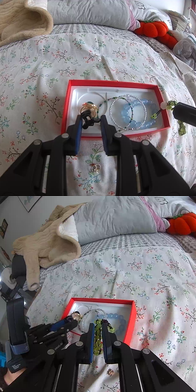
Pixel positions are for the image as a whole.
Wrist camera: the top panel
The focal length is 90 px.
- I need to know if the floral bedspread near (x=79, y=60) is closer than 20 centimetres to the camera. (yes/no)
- No.
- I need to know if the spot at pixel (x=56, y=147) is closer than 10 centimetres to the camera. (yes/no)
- Yes.
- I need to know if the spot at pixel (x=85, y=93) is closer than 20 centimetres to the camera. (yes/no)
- Yes.
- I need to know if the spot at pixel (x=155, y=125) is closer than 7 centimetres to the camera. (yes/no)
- No.
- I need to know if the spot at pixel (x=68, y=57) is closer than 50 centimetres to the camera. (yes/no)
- Yes.
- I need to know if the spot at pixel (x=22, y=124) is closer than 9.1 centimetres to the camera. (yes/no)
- No.
